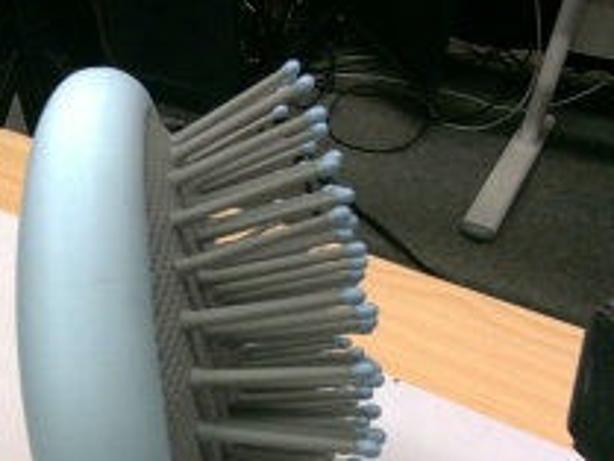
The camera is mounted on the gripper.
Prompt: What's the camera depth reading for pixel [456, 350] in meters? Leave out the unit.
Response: 0.36

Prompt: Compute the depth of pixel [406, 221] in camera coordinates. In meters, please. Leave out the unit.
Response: 1.42

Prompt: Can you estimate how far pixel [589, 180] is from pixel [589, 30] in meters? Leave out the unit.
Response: 0.32

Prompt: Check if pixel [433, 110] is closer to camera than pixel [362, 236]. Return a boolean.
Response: False

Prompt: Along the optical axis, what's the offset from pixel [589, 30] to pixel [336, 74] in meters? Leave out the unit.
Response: 0.45

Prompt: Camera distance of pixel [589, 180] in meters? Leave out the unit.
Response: 1.56

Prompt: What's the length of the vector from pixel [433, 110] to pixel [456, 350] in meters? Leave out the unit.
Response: 1.46

